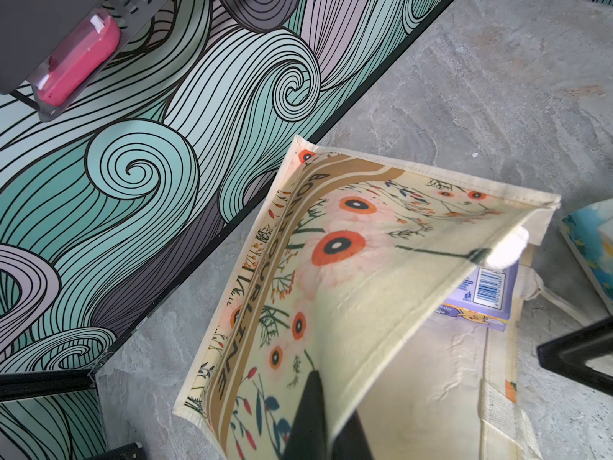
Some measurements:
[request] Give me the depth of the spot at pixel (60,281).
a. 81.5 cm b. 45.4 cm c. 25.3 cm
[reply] b.
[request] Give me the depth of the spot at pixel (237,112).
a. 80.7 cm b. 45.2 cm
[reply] b.
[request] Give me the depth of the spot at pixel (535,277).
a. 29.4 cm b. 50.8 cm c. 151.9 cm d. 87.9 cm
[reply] a.
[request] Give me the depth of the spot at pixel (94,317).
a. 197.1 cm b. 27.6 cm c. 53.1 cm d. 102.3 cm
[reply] c.
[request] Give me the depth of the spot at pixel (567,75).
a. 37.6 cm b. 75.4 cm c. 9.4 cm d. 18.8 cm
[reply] a.
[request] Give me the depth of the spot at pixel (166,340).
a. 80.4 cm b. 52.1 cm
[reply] b.
